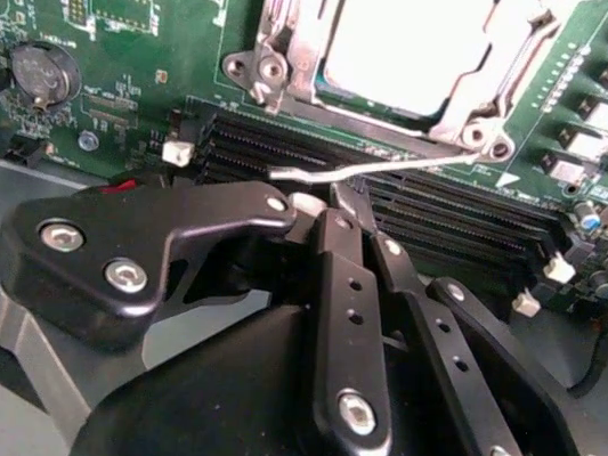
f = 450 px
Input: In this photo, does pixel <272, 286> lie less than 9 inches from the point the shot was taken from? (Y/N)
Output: Y
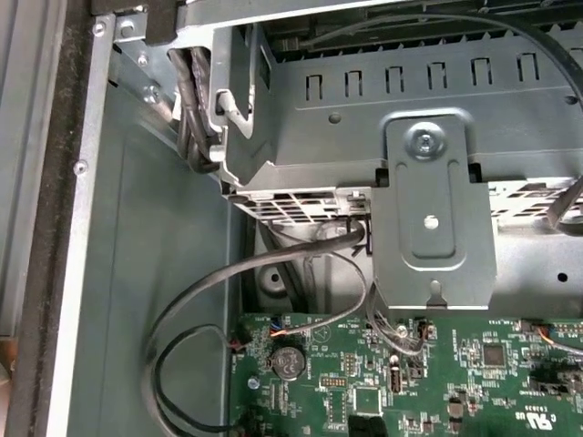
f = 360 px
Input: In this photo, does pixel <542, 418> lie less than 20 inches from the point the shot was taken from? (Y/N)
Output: Y
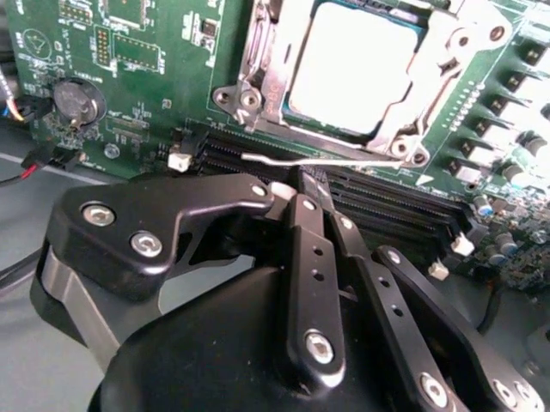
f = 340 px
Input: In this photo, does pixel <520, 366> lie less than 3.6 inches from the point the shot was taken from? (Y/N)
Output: N
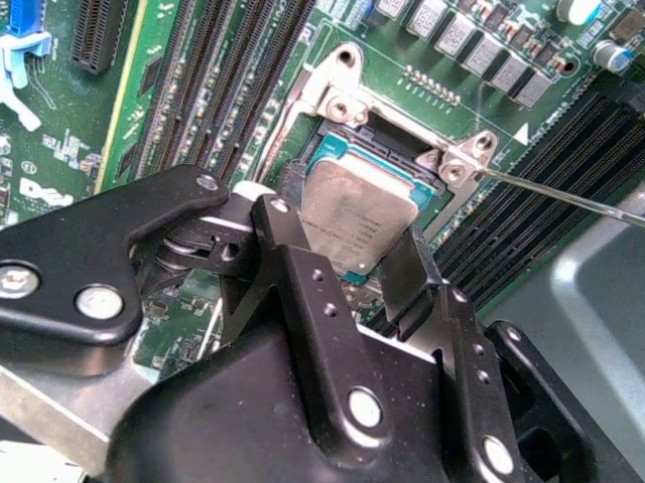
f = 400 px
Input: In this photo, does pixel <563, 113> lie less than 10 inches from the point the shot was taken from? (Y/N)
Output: Y
